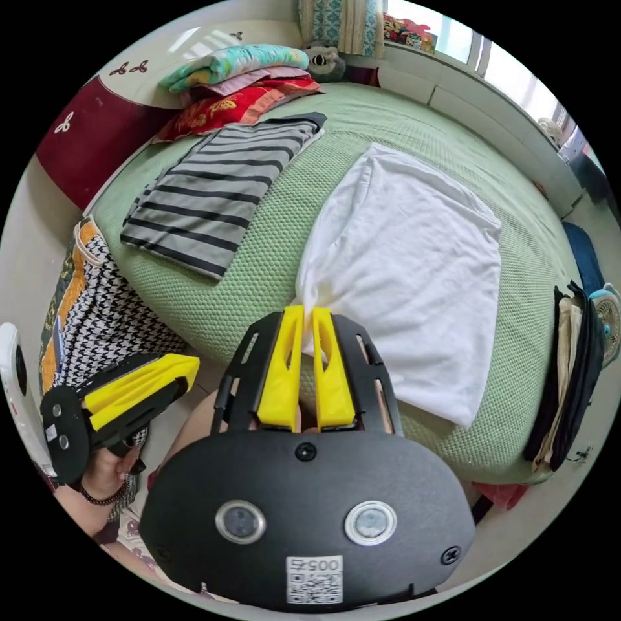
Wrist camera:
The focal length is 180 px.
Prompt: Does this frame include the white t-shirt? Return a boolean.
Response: true

